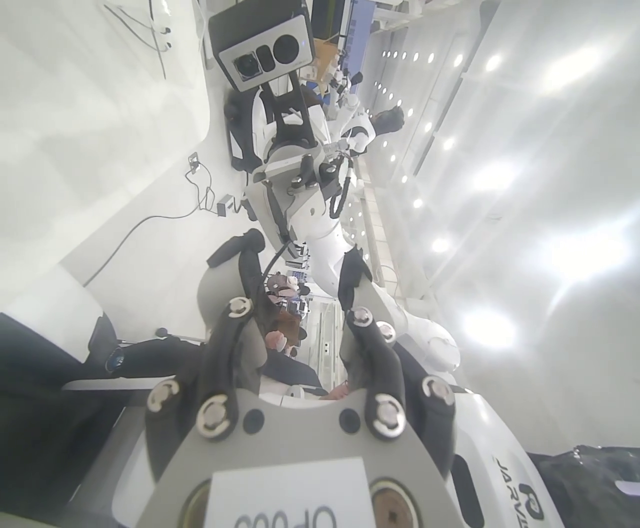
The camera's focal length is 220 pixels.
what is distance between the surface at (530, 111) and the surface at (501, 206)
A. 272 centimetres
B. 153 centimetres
B
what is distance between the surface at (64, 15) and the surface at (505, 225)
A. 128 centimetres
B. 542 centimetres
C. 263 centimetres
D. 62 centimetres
B
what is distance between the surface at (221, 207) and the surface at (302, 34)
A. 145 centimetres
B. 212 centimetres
B
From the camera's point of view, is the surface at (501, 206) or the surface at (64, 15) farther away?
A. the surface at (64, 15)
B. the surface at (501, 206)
B
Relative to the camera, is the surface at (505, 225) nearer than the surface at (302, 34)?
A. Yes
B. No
B
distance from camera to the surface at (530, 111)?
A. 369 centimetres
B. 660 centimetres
A
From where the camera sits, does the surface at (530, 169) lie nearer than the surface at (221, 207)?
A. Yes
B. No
B
